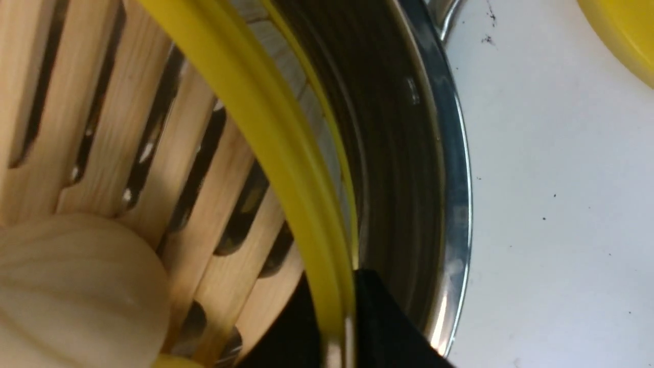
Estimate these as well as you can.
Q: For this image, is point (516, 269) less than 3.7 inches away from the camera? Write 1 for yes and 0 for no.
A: 0
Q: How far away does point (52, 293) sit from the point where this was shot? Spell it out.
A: five inches
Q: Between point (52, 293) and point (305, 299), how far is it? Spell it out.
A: three inches
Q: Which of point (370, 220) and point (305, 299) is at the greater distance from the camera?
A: point (370, 220)
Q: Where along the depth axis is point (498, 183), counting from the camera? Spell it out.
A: eight inches
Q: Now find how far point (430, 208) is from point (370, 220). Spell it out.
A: one inch
